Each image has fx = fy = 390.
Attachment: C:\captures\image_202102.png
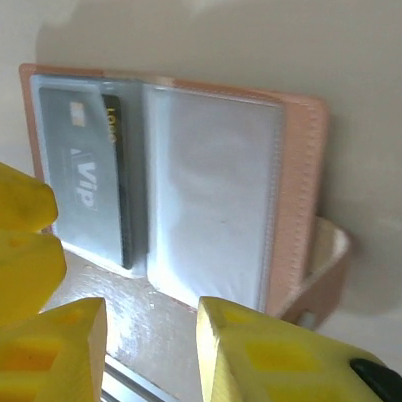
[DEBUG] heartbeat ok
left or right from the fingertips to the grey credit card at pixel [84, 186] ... left
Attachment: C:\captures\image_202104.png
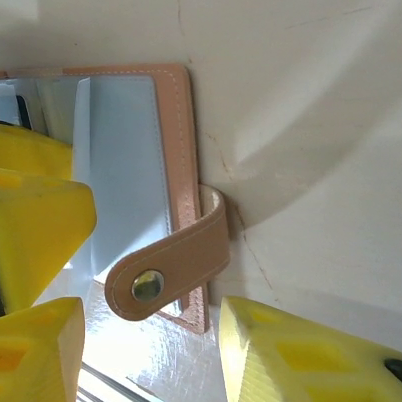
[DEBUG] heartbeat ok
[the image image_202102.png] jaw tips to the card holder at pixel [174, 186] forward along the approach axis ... 7 cm
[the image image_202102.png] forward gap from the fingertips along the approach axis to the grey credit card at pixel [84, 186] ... 10 cm
